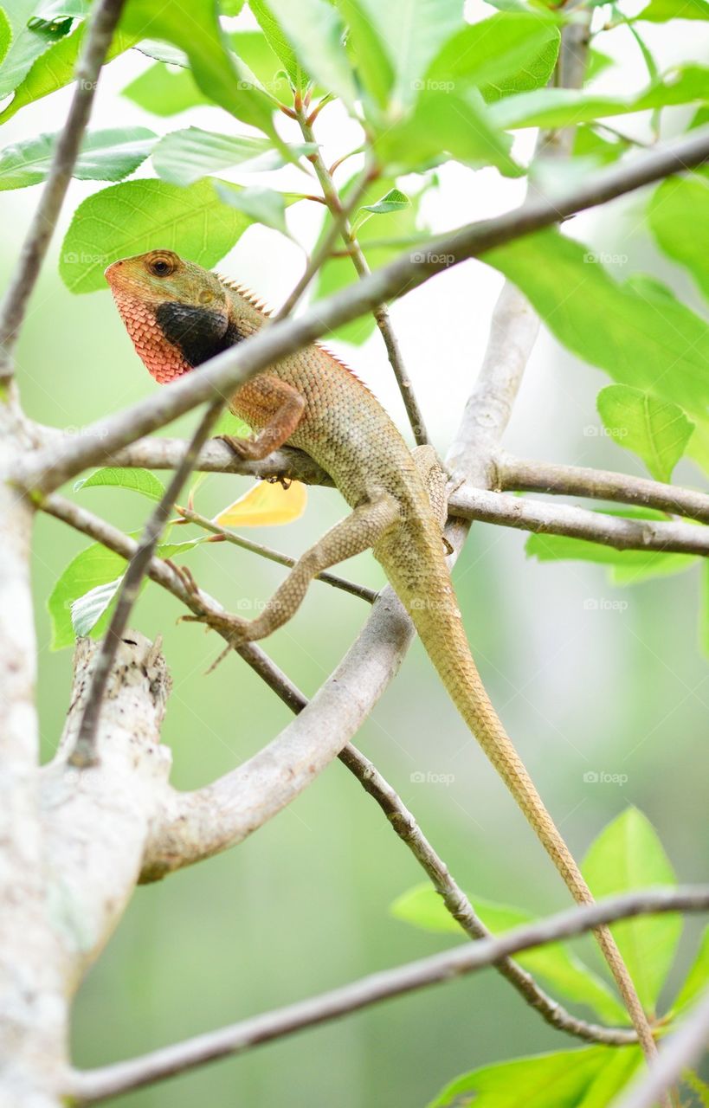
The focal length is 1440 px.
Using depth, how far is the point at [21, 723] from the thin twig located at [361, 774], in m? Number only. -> 0.125
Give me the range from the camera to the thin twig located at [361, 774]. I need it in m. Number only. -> 0.340
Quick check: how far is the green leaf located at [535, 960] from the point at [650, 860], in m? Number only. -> 0.039
